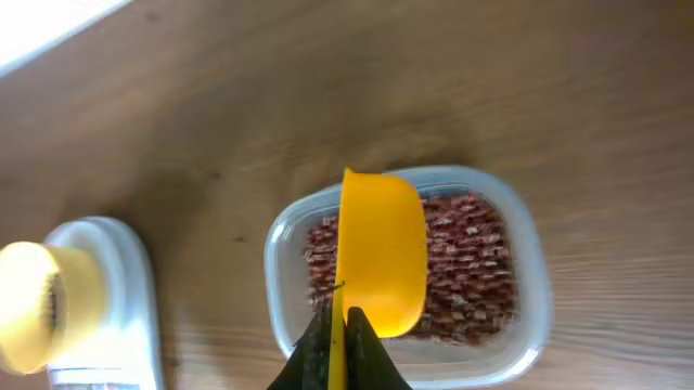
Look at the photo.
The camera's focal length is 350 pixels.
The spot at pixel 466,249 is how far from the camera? roughly 21.3 centimeters
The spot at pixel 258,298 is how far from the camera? roughly 32.2 centimeters
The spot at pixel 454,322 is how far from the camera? roughly 21.5 centimeters
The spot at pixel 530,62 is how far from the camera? roughly 24.5 centimeters
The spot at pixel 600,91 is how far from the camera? roughly 22.7 centimeters
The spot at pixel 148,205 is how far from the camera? roughly 38.8 centimeters
